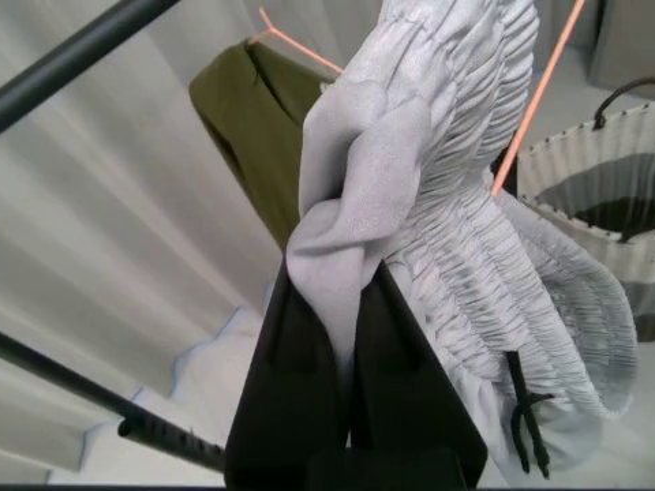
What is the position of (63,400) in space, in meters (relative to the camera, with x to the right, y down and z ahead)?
(-0.816, 0.481, 1.291)

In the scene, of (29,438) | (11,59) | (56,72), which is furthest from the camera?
(29,438)

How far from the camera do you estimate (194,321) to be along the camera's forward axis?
144.6 centimetres

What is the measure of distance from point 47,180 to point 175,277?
1.554 ft

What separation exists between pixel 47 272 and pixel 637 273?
131.7 cm

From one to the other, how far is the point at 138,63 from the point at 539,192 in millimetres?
960

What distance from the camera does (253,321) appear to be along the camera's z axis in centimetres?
150.6

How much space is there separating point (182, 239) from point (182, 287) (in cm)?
20.1

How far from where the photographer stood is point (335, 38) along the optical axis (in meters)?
1.15

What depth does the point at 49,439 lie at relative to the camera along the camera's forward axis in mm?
1310

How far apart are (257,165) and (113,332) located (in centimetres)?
96.3

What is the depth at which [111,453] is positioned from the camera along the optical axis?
4.569 feet

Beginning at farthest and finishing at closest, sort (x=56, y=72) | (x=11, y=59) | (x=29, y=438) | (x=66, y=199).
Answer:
(x=29, y=438), (x=66, y=199), (x=11, y=59), (x=56, y=72)

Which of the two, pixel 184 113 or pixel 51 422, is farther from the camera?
pixel 51 422

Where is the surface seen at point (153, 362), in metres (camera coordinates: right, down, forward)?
(-0.571, 0.384, 1.402)

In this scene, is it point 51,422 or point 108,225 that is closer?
point 108,225

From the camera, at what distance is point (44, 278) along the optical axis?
41.78 inches

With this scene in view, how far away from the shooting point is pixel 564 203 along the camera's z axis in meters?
1.15

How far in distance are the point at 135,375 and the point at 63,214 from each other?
591mm

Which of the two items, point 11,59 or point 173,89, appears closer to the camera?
point 11,59

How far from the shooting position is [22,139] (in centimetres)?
85.9

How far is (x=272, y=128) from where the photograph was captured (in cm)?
51.1

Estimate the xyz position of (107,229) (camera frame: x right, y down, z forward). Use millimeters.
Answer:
(-563, -40, 1084)
